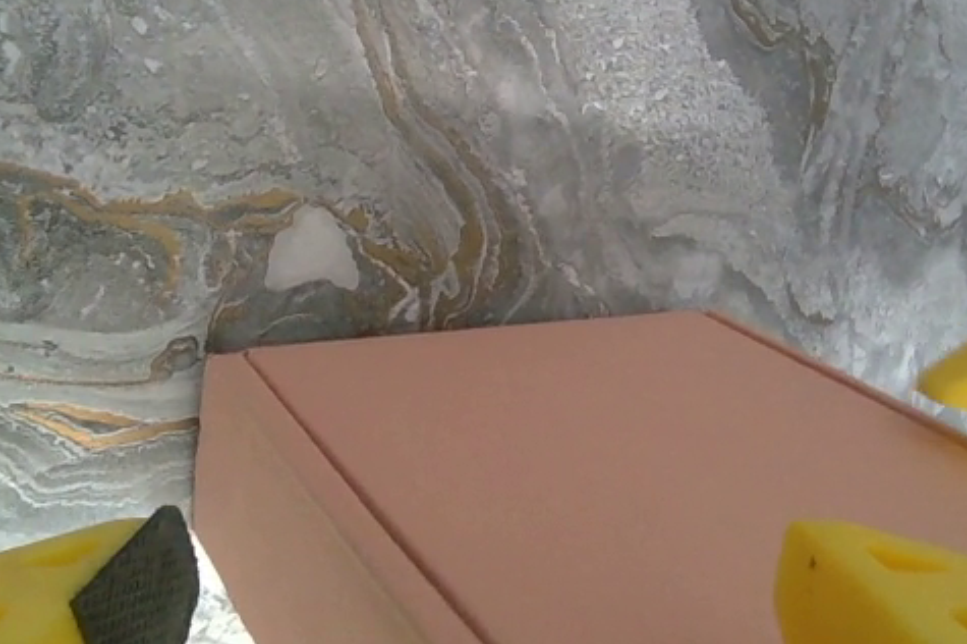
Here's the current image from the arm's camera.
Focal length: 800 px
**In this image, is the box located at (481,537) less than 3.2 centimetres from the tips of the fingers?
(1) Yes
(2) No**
1

